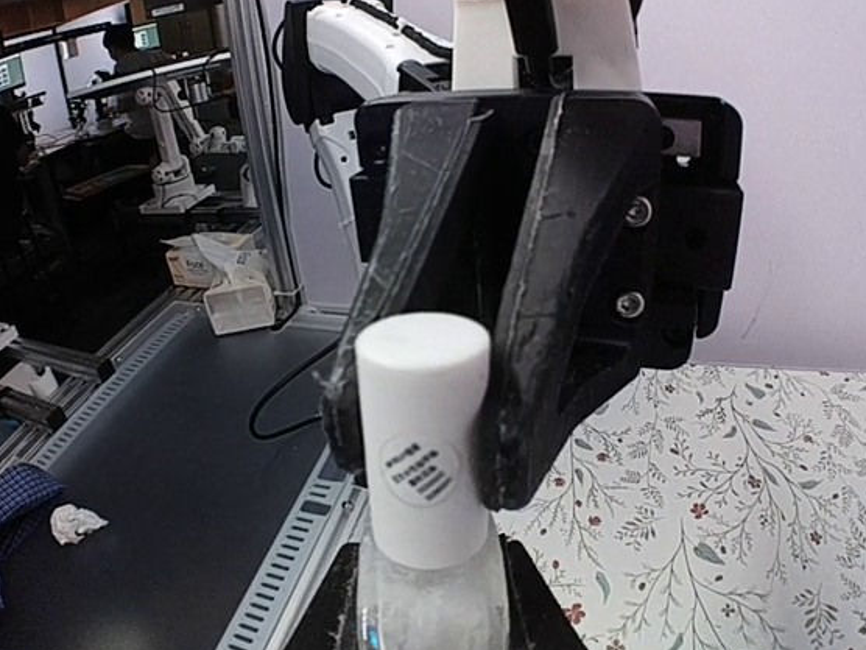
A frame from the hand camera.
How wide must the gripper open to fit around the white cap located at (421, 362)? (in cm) Approx. 1.2 centimeters
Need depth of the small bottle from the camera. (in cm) Approx. 6.1 centimeters
